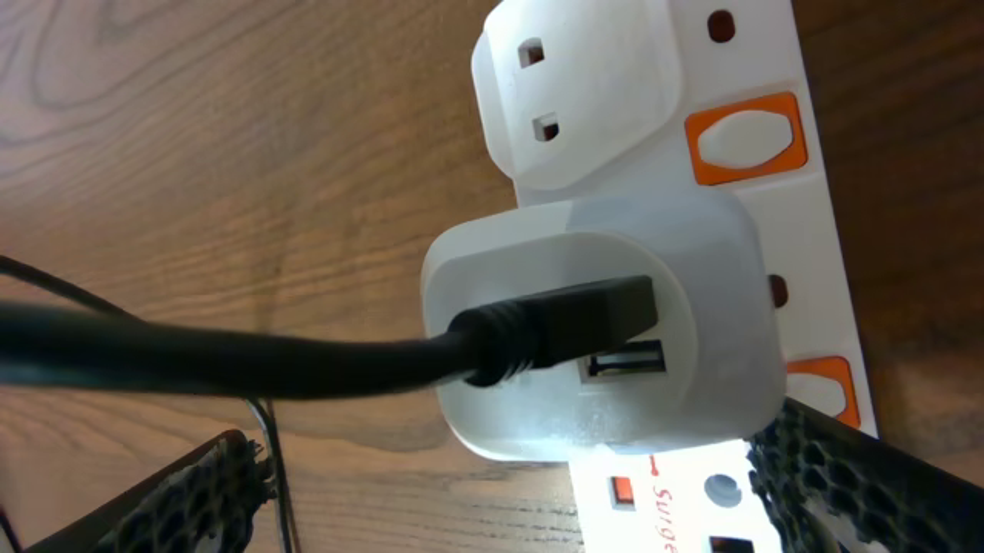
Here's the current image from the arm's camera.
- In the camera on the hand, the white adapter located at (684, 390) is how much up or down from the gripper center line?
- Up 0.022 m
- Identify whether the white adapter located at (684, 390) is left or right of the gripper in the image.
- Right
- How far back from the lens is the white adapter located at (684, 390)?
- 0.078 m
